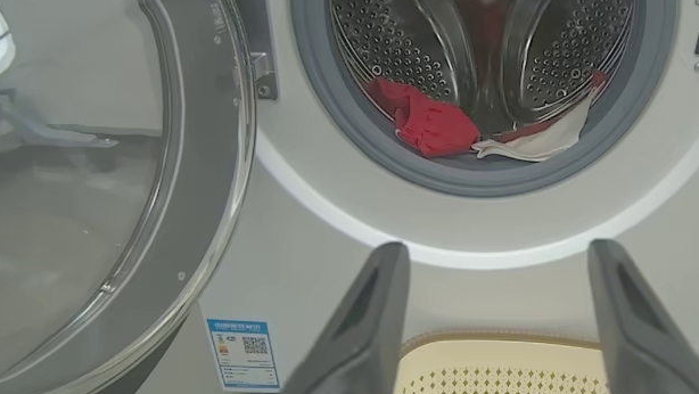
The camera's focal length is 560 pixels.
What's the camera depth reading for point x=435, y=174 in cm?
The depth is 52.3 cm.

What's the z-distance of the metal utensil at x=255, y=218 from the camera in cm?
I can't find the metal utensil in this picture.

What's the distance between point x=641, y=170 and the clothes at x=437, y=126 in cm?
They're about 19.9 cm apart.

